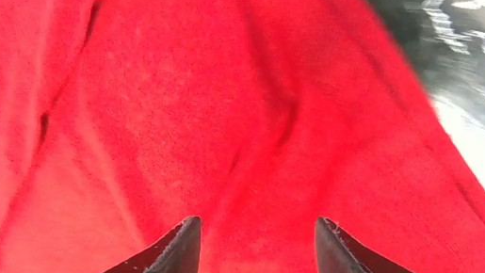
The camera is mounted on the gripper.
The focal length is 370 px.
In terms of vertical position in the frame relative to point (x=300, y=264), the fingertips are further up.
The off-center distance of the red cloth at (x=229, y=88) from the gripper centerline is 15 mm left.
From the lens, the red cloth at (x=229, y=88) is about 194 mm away.
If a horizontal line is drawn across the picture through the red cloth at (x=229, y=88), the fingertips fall below it.
